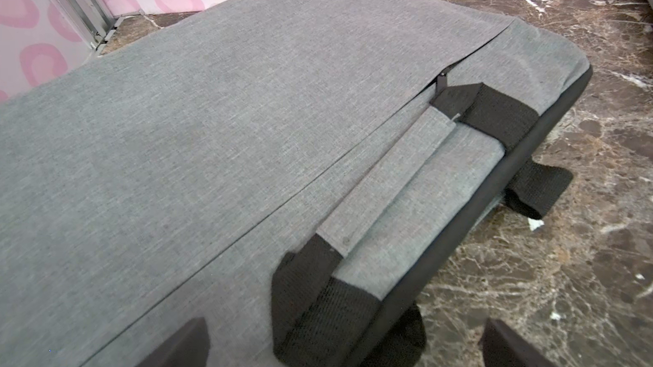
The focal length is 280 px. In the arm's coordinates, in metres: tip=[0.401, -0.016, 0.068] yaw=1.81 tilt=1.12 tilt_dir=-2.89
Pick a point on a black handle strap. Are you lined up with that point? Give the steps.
Black handle strap: at (320, 311)
Where the gripper would land if lowered vertically: (345, 344)
Gap right in the image ≈ -0.010 m
Gap up in the image ≈ 0.012 m
Image right, in the arm's axes = (cos(yaw), sin(yaw)) = (cos(1.81), sin(1.81)) = (-0.237, 0.972)
Image up, in the arm's axes = (-sin(yaw), cos(yaw)) = (-0.972, -0.237)
Move = gap right × image right + gap up × image up = -0.010 × (-0.237, 0.972) + 0.012 × (-0.972, -0.237) = (-0.009, -0.013) m
Target = tip + move = (0.401, -0.016) + (-0.009, -0.013) = (0.392, -0.029) m
Length of the move = √((-0.009)² + (-0.013)²) = 0.016 m
Lined up (within 0.02 m)? 0.016 < 0.02, so yes
